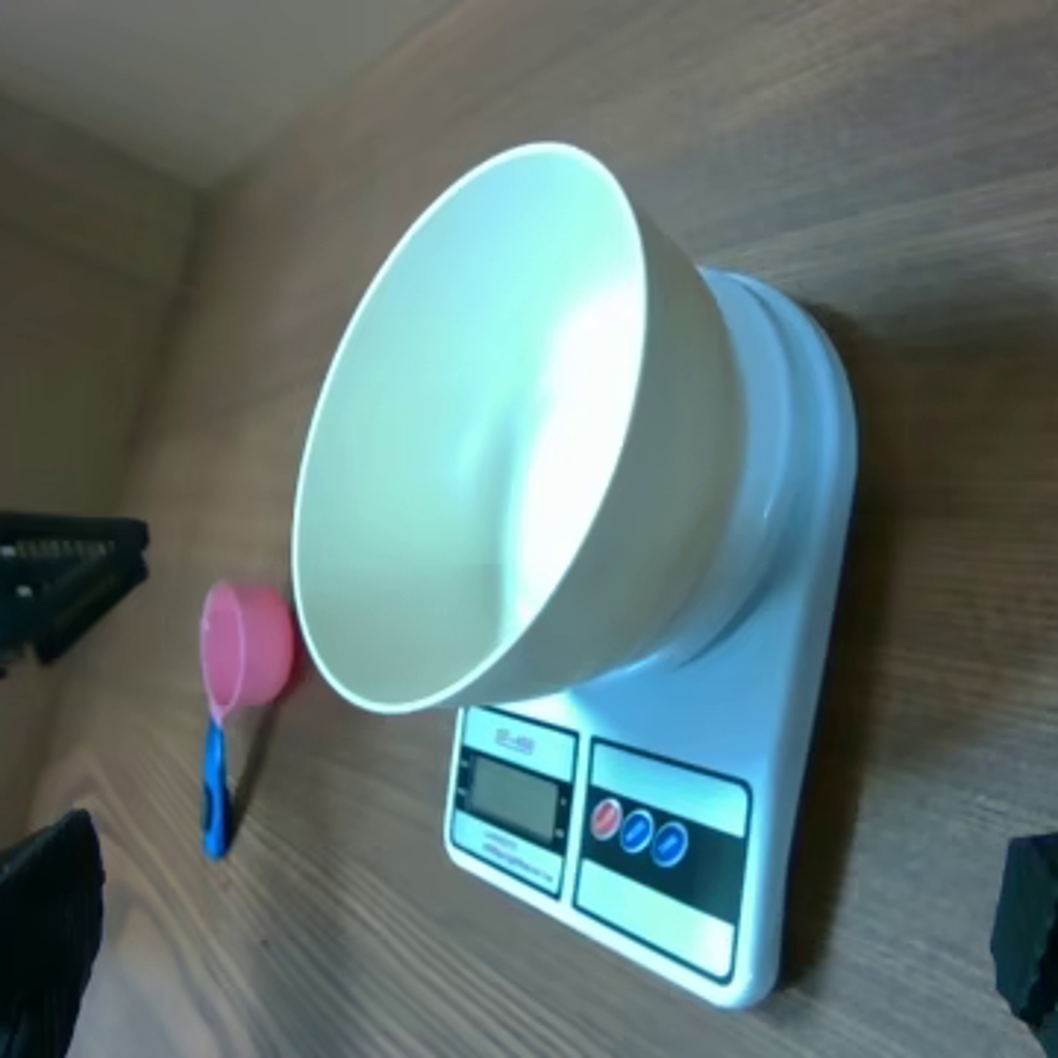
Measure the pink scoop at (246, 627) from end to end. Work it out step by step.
Actual size ≈ 6.7 cm
Endpoints: (246, 583), (246, 706)
Size in the image = 706 - 583 = 123 px
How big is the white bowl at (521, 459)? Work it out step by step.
Actual size ≈ 15.7 cm
Endpoints: (518, 148), (518, 697)
Size in the image = 697 - 148 = 549 px
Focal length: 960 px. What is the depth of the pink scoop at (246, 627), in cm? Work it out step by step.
Depth = focal length * actual size / size in the image = 960 * 6.7 / 123 = 52.3 cm
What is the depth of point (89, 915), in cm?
9.4
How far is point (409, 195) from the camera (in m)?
0.578
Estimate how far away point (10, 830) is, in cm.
88.6
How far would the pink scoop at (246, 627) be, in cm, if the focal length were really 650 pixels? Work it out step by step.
Depth = focal length * actual size / size in the image = 650 * 6.7 / 123 = 35.4 cm
